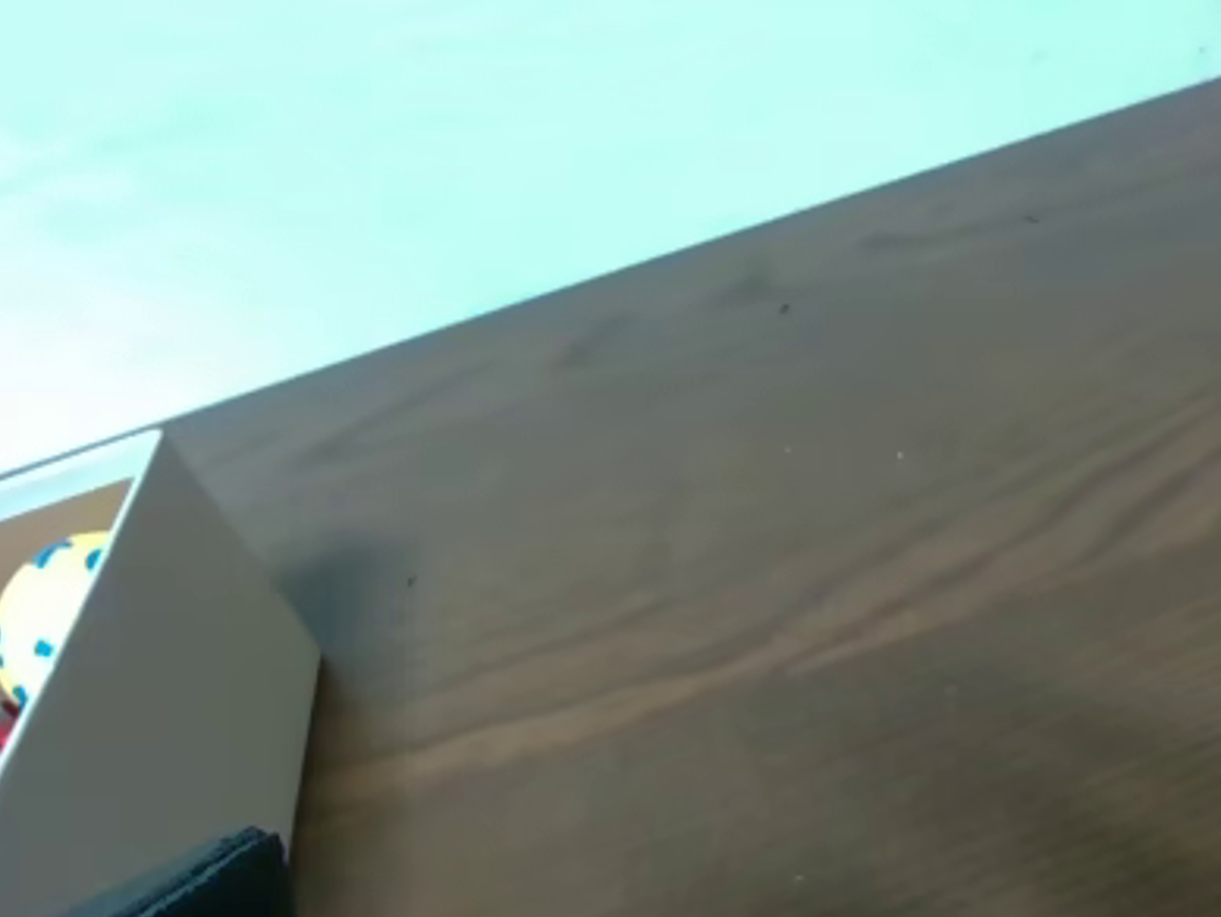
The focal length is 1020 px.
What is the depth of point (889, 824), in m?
0.265
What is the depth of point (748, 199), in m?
0.572
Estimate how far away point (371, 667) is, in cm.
36.6
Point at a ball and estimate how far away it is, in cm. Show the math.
Pixel: (42, 598)
Edges: (0, 682), (71, 539)
Size in the image = sqrt((71 - 0)^2 + (682 - 539)^2) = 160 px
Actual size: about 4.4 cm
Distance = focal length * actual size / size in the image = 1020 * 4.4 / 160 = 28.1 cm
